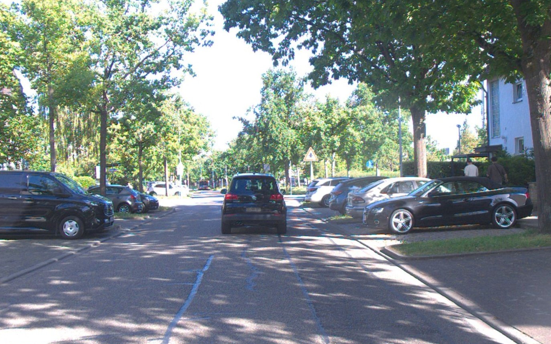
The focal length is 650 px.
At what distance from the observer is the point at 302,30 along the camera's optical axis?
77.9 feet

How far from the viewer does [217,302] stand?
818 cm

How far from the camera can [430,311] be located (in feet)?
24.9

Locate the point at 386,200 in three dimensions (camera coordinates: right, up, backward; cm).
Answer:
(300, -74, -1749)

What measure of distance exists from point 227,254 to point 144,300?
479 cm

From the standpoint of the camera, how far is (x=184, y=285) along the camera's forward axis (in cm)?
947

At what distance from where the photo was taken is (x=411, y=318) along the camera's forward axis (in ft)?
23.4

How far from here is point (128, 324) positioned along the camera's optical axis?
7.01 metres

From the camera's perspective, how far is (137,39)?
27.9 meters

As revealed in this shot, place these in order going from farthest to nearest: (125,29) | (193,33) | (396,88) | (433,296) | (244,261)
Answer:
1. (193,33)
2. (125,29)
3. (396,88)
4. (244,261)
5. (433,296)

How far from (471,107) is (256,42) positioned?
8.11 metres

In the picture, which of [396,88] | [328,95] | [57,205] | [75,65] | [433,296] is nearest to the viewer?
[433,296]

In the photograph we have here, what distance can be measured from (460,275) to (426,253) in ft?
8.27

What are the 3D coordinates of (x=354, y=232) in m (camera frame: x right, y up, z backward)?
(2.25, -1.64, -18.48)

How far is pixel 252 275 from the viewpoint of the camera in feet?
34.2

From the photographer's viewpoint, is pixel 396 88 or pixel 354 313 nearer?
pixel 354 313

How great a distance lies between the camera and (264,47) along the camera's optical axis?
22.9 m

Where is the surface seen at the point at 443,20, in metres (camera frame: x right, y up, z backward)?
(3.62, 3.11, -13.96)

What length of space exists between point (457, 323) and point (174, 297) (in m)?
3.63

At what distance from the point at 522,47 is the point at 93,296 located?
10.0 metres

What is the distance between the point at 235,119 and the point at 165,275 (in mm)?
57434

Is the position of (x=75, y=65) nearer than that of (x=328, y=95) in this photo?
Yes

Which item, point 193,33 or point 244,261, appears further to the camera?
point 193,33
